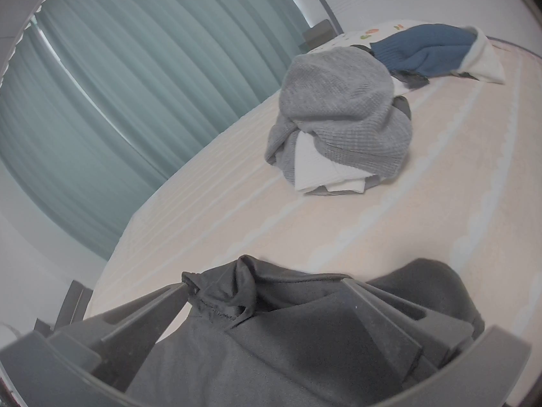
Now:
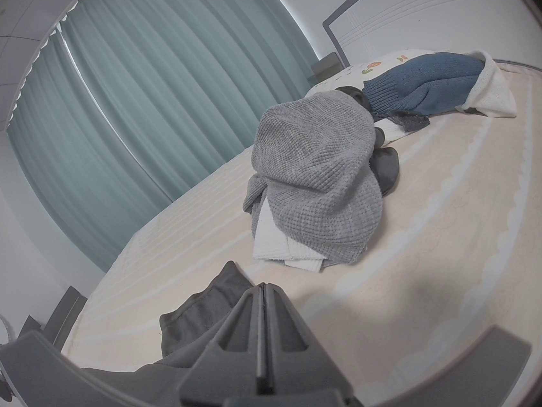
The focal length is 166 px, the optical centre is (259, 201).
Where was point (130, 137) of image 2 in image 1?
[118, 117]
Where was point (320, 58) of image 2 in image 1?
[311, 25]
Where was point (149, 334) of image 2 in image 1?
hidden
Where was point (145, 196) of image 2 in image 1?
[140, 176]
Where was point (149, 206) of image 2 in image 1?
[144, 187]
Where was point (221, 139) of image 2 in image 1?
[214, 110]
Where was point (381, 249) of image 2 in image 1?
[410, 169]
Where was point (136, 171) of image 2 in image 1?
[128, 151]
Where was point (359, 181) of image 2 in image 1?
[392, 110]
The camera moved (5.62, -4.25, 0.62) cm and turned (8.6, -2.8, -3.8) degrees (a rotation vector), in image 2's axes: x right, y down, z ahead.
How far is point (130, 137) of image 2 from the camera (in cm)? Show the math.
In image 1: (118, 117)
Lens distortion: too large to triangulate
Estimated depth ≈ 110.5 cm
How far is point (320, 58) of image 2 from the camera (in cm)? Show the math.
In image 1: (311, 25)
Lens distortion: too large to triangulate
Estimated depth ≈ 103.7 cm
